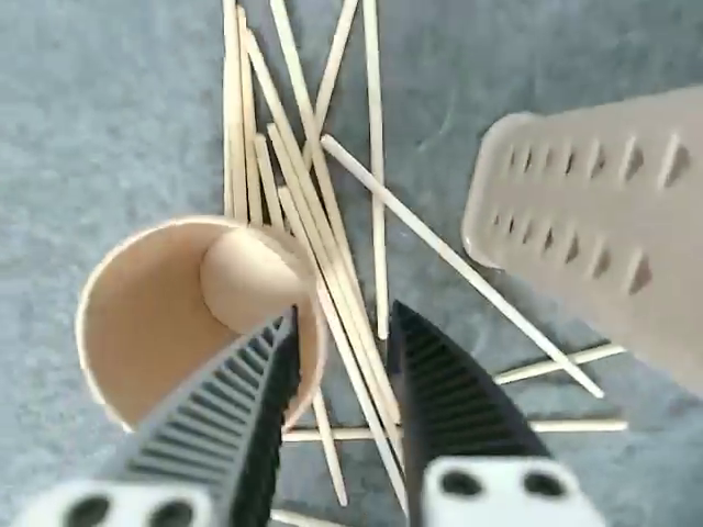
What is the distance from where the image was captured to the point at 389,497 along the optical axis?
0.26m

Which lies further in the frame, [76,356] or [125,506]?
[76,356]

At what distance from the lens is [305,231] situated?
22.7 centimetres

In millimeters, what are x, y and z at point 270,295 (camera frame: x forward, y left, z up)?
(235, 38, -14)

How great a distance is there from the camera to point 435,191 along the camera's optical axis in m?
0.23

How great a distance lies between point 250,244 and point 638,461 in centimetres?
22.8

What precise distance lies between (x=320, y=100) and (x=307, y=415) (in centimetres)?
15.2

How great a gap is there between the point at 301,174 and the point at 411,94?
5.9 centimetres

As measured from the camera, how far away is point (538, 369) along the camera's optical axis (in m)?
0.24

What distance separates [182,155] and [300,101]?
0.196 ft

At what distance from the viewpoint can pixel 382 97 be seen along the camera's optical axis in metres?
0.21

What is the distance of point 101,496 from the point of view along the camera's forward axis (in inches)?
2.91

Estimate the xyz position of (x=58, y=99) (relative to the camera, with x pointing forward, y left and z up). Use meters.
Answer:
(0.220, 0.129, 0.074)

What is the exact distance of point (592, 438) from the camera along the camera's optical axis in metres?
0.26

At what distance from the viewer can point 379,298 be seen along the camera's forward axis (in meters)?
0.23

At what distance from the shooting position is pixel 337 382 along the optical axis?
247 millimetres

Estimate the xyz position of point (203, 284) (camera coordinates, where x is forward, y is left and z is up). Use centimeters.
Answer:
(23.4, 6.9, -0.9)

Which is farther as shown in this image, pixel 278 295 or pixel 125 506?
pixel 278 295

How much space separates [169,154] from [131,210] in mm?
32

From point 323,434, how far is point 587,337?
139mm

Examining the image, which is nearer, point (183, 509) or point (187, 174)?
point (183, 509)
